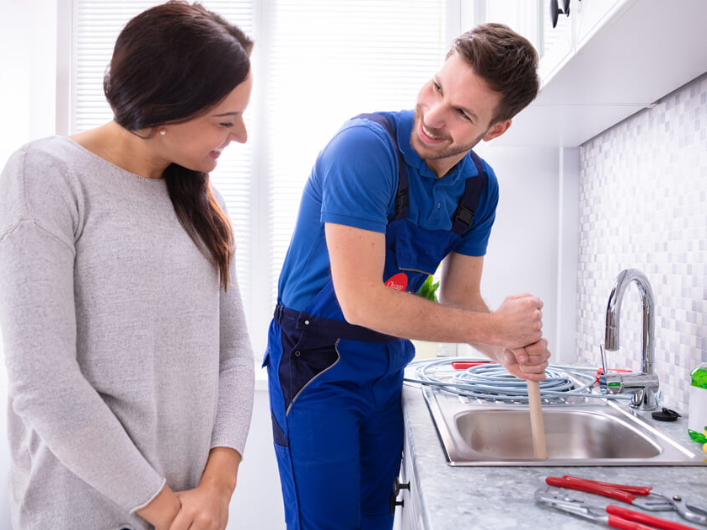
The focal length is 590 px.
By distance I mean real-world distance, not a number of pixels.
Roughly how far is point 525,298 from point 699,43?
21.6 inches

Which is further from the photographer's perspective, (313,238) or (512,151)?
(512,151)

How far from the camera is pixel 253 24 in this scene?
103 inches

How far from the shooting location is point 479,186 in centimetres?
141

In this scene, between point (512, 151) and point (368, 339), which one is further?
point (512, 151)

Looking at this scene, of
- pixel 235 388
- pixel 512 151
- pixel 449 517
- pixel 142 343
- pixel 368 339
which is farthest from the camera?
pixel 512 151

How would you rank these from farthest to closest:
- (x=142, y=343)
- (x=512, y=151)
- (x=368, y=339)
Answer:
(x=512, y=151), (x=368, y=339), (x=142, y=343)

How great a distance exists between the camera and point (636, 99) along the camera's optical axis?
148 centimetres

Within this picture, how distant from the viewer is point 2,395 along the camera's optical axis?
2117 mm

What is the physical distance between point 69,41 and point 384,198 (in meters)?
2.15

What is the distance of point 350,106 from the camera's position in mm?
2613

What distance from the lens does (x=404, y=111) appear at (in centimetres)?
137

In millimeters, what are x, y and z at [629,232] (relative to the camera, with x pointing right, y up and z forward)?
(786, 91, 1680)

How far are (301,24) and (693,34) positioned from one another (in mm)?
1913

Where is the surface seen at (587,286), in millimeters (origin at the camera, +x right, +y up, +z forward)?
(814, -77, 2042)

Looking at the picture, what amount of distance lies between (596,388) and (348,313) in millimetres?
756

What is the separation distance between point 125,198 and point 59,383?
0.97ft

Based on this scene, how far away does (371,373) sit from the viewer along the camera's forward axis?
1.32 meters

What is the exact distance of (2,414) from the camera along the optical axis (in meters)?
2.14

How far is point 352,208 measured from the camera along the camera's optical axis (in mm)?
1146

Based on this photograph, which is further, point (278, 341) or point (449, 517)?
point (278, 341)

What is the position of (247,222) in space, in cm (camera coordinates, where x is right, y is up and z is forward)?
(-47, 19, 263)

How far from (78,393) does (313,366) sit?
58cm
